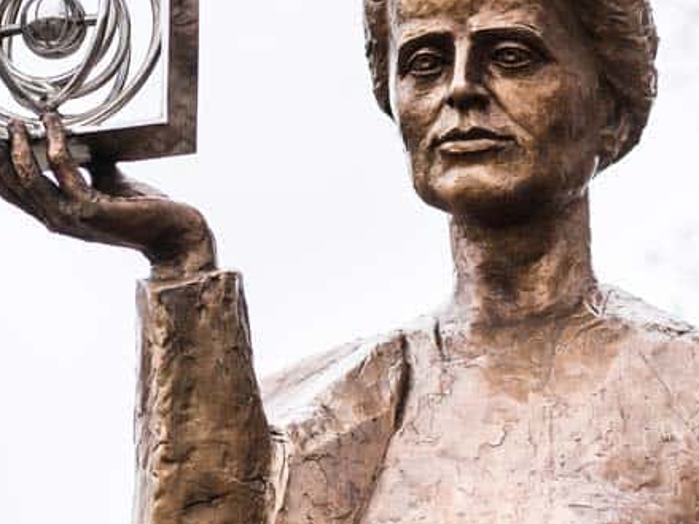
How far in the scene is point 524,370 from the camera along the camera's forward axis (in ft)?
18.5

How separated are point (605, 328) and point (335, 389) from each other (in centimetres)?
52

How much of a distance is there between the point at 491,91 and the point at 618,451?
689 mm

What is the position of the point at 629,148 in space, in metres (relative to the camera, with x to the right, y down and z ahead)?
(0.54, -0.22, 5.82)

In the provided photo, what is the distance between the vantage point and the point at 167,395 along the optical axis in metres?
5.24

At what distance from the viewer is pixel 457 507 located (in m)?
5.42

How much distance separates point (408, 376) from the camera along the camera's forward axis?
18.8ft

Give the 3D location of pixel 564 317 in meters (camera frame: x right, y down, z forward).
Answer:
(0.40, 0.10, 5.70)

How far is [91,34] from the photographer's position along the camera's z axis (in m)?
5.20

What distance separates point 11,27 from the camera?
524cm

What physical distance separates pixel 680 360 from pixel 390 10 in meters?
0.85

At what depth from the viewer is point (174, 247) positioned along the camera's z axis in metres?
5.27

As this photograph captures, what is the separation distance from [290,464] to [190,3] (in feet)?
2.80

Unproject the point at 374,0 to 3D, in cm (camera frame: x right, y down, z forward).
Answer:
(5, -50, 576)

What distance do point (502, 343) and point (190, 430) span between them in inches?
28.6

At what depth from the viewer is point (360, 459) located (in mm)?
5552

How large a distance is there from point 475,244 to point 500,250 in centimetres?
5

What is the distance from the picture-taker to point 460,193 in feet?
18.1
